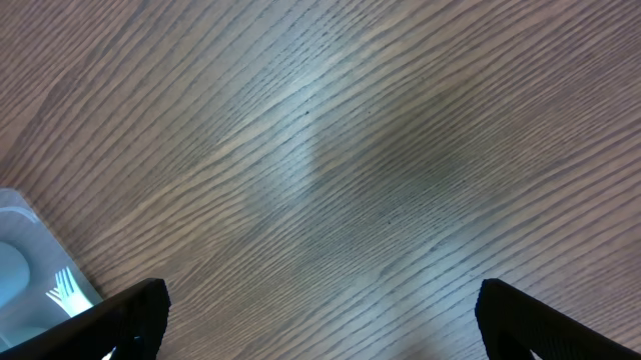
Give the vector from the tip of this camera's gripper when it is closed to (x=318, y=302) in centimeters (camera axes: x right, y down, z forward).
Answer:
(0.1, 7.4, 19.1)

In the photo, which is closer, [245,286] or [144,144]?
[144,144]

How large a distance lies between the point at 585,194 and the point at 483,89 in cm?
11.3

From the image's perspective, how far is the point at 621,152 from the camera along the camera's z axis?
0.23 m

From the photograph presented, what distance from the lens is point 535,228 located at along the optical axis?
0.828ft

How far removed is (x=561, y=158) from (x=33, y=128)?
16.82 inches

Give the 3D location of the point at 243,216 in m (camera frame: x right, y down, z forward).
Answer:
(-0.062, 0.032, 0.275)

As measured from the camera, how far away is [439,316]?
277mm

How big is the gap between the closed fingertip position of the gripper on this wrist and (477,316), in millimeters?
48

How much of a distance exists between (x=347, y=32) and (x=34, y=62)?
254 mm

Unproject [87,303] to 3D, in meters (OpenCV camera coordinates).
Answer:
(-0.217, 0.118, 0.304)

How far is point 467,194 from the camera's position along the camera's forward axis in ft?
0.83

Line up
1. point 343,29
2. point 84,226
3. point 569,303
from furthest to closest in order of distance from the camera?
point 84,226
point 569,303
point 343,29

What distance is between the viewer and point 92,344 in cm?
6.6

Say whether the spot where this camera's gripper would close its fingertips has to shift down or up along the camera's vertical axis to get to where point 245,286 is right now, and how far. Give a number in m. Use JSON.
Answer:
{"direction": "down", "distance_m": 0.062}

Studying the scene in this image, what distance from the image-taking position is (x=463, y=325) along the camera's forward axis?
0.908 ft

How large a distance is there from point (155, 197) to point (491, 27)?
29.3 centimetres

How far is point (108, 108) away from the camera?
0.27 meters

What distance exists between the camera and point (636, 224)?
0.800ft

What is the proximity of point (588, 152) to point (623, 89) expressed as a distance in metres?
0.05

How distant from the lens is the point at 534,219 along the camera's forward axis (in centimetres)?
25.1

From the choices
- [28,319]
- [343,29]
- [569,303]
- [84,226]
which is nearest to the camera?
[343,29]

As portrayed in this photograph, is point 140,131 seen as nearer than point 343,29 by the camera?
No

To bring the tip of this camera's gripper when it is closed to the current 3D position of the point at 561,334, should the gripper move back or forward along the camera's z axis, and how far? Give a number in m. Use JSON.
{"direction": "back", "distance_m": 0.031}

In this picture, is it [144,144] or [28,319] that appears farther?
[28,319]

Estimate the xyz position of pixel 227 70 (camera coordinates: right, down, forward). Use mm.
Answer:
(-69, -83, 249)

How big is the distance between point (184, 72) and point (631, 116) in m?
0.33
